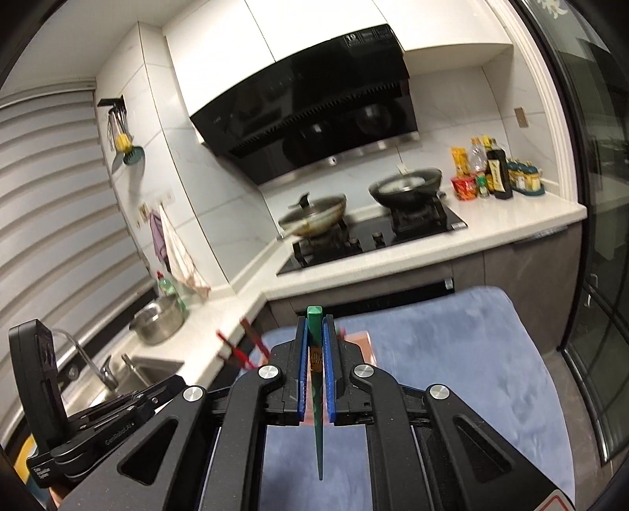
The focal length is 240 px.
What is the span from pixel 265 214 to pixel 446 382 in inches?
48.36

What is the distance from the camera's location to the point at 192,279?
0.90 metres

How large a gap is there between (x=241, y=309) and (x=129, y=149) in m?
0.83

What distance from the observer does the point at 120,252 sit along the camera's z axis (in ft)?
2.94

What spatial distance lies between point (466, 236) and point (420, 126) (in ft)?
2.26

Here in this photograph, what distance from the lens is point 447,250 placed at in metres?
0.68

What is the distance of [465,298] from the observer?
1.687 feet

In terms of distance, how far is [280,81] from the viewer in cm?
72.2

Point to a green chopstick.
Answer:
(317, 397)

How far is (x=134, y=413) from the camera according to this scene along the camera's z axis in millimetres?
103

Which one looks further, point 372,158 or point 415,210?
point 372,158

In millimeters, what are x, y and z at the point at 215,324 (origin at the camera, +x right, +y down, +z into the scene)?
(-353, 208, 783)

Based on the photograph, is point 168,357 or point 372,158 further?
point 372,158

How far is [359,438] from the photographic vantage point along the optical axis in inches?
12.86

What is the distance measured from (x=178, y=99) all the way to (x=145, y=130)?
0.731ft

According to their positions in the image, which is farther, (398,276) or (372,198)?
(372,198)

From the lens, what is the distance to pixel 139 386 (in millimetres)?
667

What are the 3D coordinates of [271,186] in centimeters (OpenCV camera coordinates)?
(-25.0, -43.0, 128.5)
